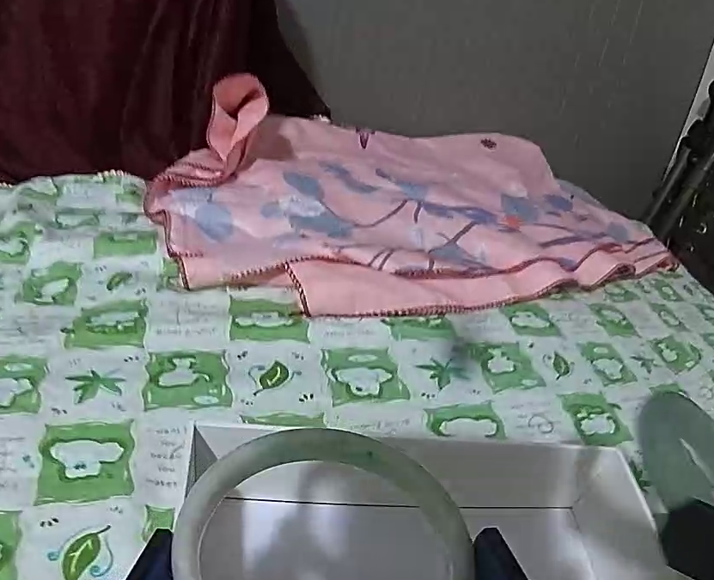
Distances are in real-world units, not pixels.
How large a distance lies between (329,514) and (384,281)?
0.167 m

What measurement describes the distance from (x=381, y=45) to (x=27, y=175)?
46.1 cm

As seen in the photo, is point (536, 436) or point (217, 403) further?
point (536, 436)

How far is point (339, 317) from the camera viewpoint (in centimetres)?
32.2

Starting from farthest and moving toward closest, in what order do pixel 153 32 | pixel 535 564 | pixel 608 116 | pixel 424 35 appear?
pixel 608 116, pixel 424 35, pixel 153 32, pixel 535 564

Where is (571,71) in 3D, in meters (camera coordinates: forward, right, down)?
(0.717, 0.324, -0.348)

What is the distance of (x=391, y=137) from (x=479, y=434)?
505mm

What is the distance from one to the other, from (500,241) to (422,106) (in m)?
0.369

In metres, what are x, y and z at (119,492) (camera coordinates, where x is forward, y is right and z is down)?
(0.188, -0.097, 0.079)

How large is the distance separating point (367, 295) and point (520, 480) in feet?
0.501

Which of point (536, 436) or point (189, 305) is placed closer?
point (536, 436)

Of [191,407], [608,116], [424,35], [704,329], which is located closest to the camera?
[191,407]

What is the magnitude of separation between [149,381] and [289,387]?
0.071 metres

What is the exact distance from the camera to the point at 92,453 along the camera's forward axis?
0.202 metres

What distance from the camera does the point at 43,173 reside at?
419mm

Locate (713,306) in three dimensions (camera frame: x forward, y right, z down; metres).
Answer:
(0.513, 0.411, -0.004)

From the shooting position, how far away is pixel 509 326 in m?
0.358

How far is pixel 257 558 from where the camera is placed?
178mm

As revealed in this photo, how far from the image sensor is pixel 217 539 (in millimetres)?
182

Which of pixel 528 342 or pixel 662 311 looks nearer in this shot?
pixel 528 342

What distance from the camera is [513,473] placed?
0.694ft

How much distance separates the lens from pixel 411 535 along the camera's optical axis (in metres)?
0.200

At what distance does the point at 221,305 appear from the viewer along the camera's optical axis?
30.7 centimetres
